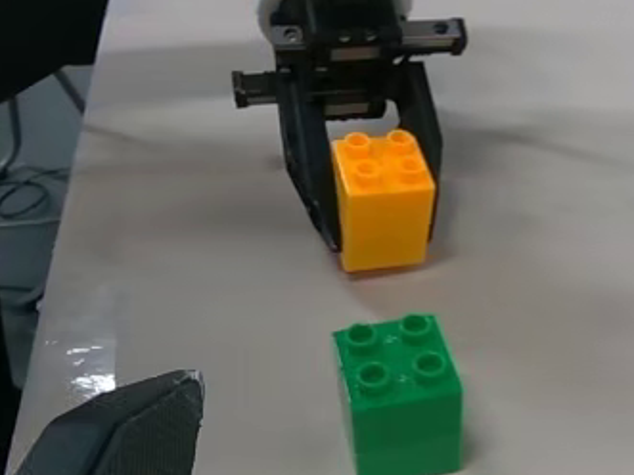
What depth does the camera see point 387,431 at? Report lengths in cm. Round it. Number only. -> 20
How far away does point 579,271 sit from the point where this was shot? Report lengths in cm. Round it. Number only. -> 27
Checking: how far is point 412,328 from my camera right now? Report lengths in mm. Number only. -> 207
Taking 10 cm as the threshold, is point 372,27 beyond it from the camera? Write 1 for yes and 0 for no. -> 1
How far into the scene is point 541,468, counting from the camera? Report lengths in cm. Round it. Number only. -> 21
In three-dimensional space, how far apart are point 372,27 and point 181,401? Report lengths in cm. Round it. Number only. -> 22
